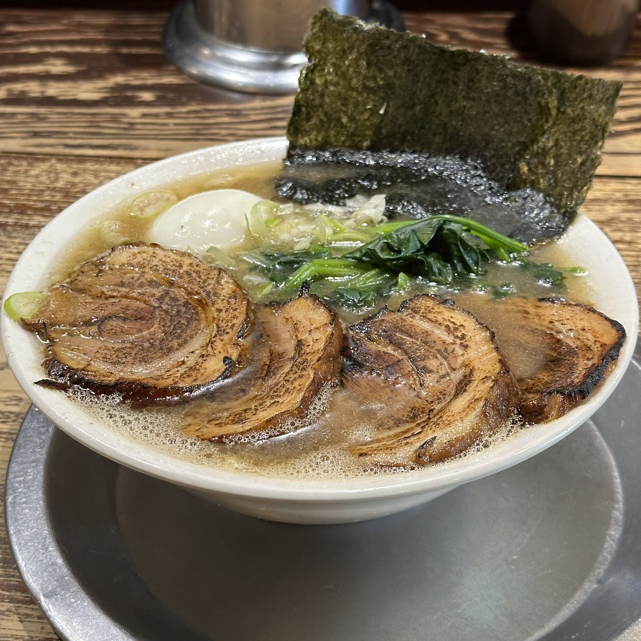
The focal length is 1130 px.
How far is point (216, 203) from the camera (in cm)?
39.4
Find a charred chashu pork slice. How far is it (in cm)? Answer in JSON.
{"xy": [143, 323], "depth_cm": 33.6}
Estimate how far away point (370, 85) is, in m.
0.41
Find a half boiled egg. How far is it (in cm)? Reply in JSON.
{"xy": [204, 221], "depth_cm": 39.0}
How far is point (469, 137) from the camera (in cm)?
41.3
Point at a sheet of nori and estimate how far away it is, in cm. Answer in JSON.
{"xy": [451, 106], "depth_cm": 41.0}
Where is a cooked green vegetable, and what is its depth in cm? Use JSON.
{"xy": [390, 258], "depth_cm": 36.7}
